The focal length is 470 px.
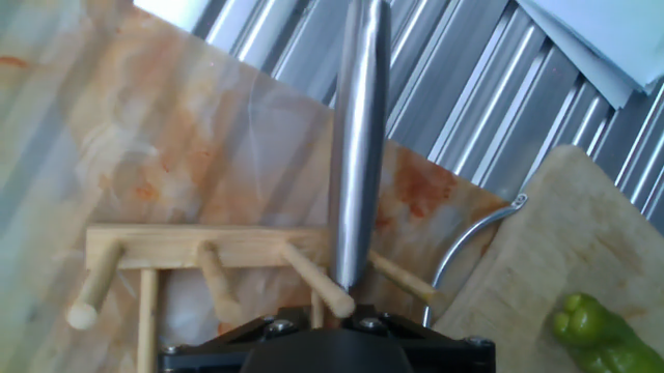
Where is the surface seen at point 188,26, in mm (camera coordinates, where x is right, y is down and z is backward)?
(-77, -82, -248)

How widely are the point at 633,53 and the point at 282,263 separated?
0.962 feet

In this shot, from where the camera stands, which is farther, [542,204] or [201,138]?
[542,204]

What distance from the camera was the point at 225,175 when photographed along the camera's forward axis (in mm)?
261

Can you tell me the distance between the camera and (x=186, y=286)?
0.858 feet

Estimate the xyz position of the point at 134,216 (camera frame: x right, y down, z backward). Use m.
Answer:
(-0.106, 0.018, -0.248)

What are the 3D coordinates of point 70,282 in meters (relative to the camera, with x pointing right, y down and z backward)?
(-0.136, 0.051, -0.241)

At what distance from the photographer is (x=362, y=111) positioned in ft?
0.646

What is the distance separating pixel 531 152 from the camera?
336mm

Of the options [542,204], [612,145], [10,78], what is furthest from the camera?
[612,145]

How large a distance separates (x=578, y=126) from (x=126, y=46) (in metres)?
0.306

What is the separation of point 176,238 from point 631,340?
11.92 inches

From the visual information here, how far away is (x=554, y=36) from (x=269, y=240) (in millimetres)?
242

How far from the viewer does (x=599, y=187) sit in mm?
336

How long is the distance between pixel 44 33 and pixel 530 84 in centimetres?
29.4

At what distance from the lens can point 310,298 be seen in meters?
0.287

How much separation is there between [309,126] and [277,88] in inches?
1.13

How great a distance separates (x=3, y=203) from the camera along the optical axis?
227 mm

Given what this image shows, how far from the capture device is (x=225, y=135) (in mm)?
259

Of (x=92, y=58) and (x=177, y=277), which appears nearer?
(x=92, y=58)

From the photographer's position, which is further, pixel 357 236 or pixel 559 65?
pixel 559 65

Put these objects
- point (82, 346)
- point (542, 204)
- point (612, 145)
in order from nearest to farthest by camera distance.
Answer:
point (82, 346)
point (542, 204)
point (612, 145)

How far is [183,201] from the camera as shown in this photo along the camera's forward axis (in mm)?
255
